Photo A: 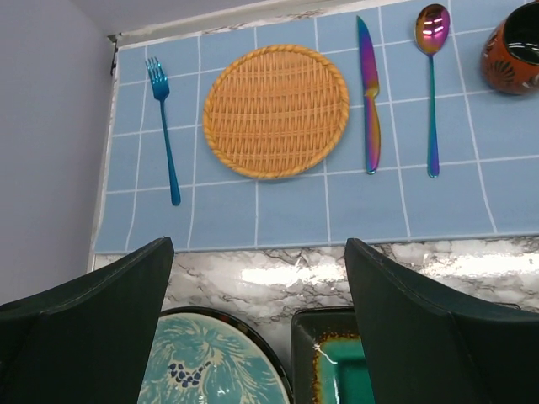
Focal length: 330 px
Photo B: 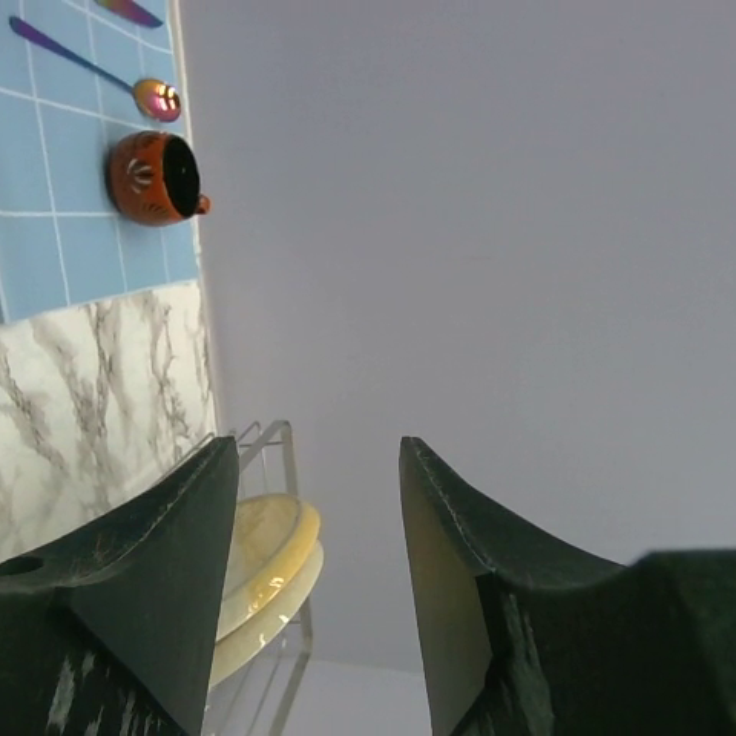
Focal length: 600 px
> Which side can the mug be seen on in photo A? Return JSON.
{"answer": "right"}
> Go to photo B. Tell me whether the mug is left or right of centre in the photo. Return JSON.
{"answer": "left"}
